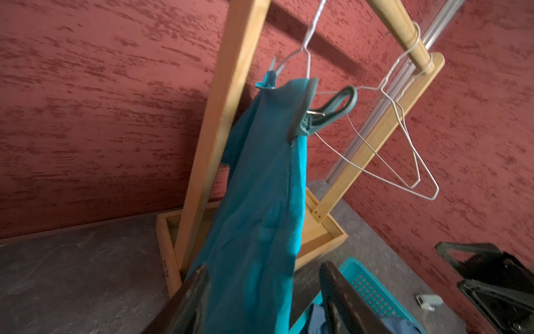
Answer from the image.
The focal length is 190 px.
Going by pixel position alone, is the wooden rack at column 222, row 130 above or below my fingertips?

above

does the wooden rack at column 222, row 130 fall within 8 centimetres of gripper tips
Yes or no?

no

